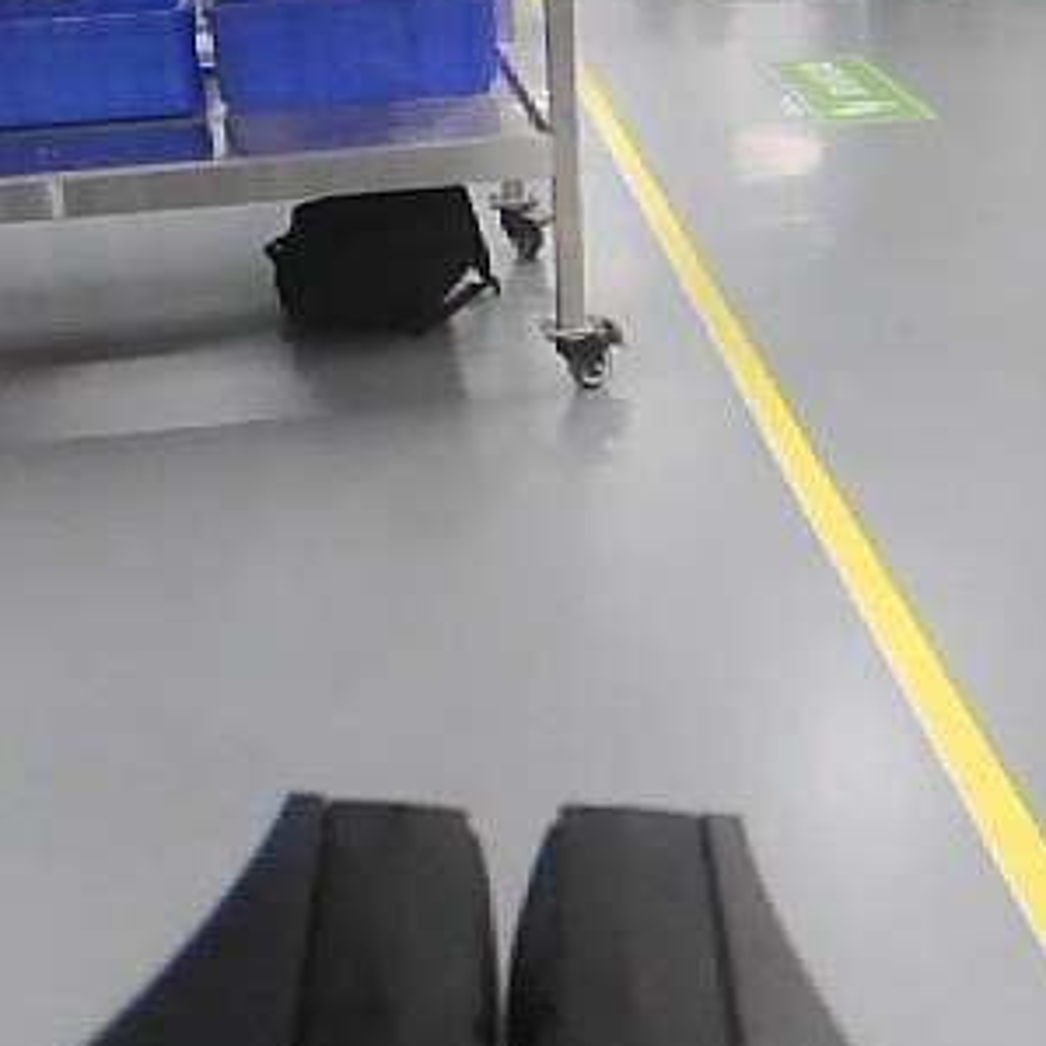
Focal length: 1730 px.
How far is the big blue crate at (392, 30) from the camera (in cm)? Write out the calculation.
Real size ≈ 43.5 cm
Endpoints: (217, 44), (496, 23)
Apparent size = √((496 - 217)² + (44 - 23)²) = 280 px
Distance = focal length × real size / apparent size = 1730 × 43.5 / 280 = 268.8 cm
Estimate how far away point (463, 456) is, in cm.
239.1
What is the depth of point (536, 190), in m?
3.46
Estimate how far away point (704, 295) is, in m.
2.92
